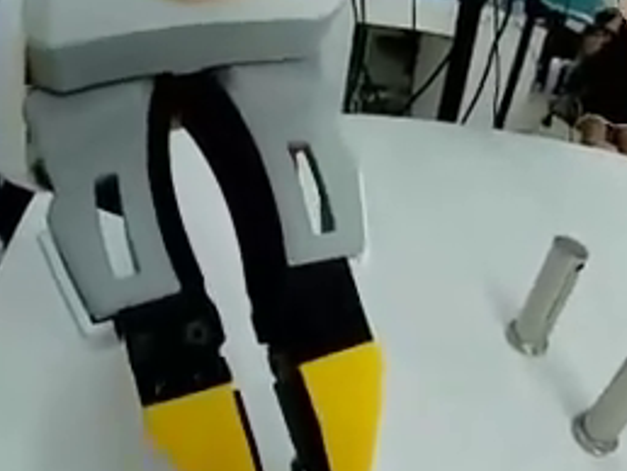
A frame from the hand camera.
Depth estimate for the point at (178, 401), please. The depth is 101 mm.
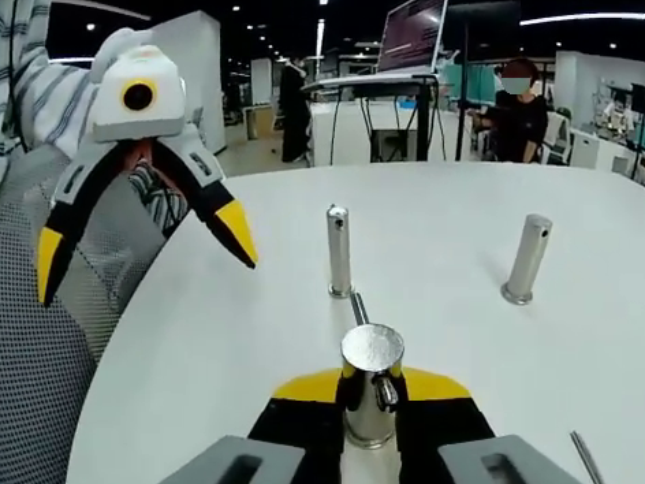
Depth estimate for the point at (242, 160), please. The depth is 3802 mm.
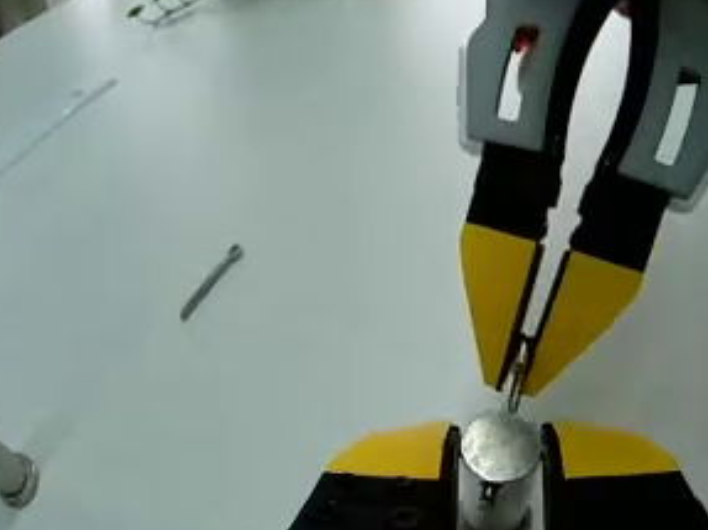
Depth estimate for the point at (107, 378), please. The depth is 226 mm.
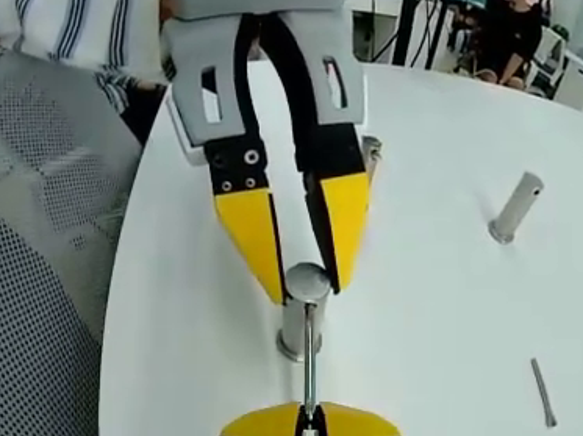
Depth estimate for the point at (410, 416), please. The depth is 148 mm.
